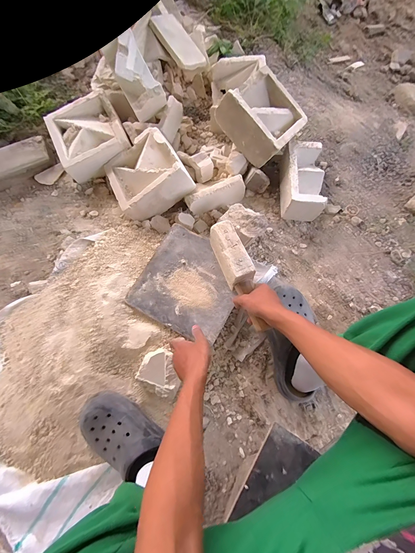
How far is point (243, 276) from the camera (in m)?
0.567
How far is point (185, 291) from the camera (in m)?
0.655
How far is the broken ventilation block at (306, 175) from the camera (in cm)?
76.8
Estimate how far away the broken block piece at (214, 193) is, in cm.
76.2
